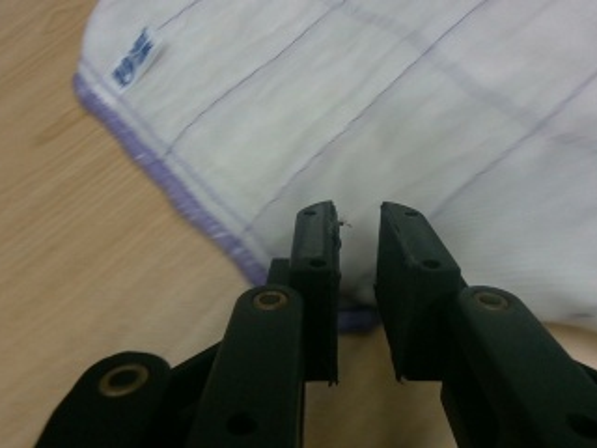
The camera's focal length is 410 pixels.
Query: The point at (x=286, y=79) is less than 300 millimetres from camera, true?
Result: yes
Query: closer to camera: the point at (x=135, y=178) or the point at (x=217, y=286)?
Result: the point at (x=217, y=286)
Query: What's farther from the viewpoint: the point at (x=127, y=361) or the point at (x=111, y=189)?
Result: the point at (x=111, y=189)
Query: What's the depth of the point at (x=144, y=322) in this frame?
Result: 127 millimetres
Query: the depth at the point at (x=525, y=202)?
Result: 116 millimetres
Query: what is distance between the point at (x=135, y=178) and the point at (x=286, y=79)
Result: 66 millimetres
Query: How far do you reckon the point at (x=111, y=189) is from the point at (x=525, y=202)?
Result: 139 millimetres
